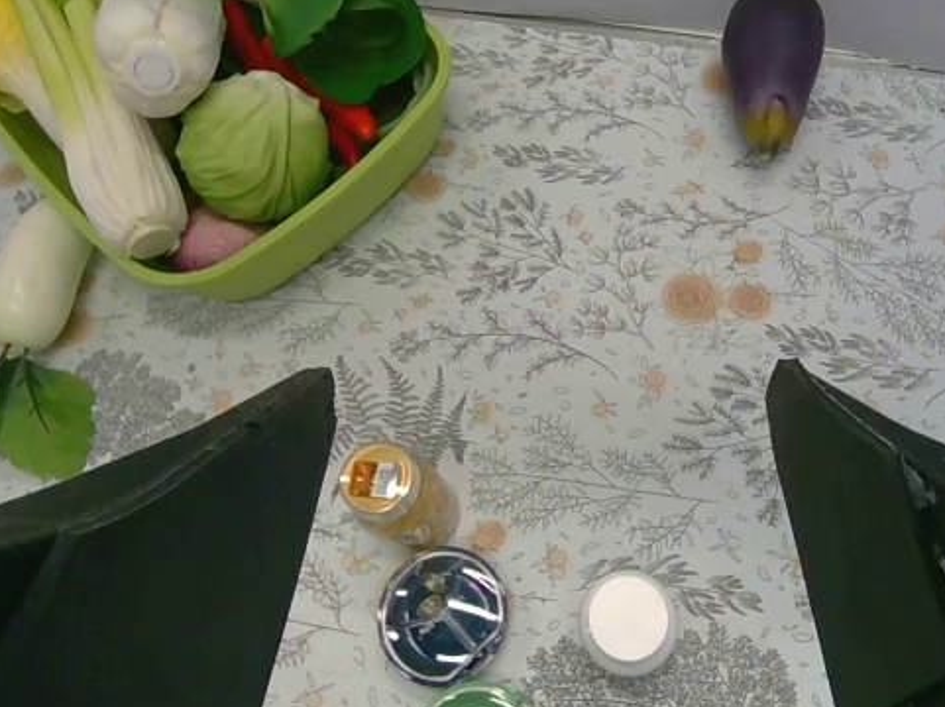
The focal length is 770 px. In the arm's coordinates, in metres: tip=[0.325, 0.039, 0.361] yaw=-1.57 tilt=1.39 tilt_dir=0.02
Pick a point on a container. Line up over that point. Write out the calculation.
Container: at (393, 491)
Spot straight below the gripper: (601, 586)
Offset right in the picture ≈ -0.105 m
Offset up in the picture ≈ 0.046 m
Picture right, in the arm's axes = (cos(yaw), sin(yaw)) = (cos(-1.57), sin(-1.57)) = (0.001, -1.000)
Picture up, in the arm's axes = (-sin(yaw), cos(yaw)) = (1.000, 0.001)
Move = offset right × picture right + offset up × picture up = -0.105 × (0.001, -1.000) + 0.046 × (1.000, 0.001) = (0.046, 0.105) m
New position = tip + move = (0.325, 0.039) + (0.046, 0.105) = (0.371, 0.144) m
Length of the move = √(0.046² + 0.105²) = 0.115 m
Lined up before the move (within 0.02 m)? 0.115 ≥ 0.02, so no
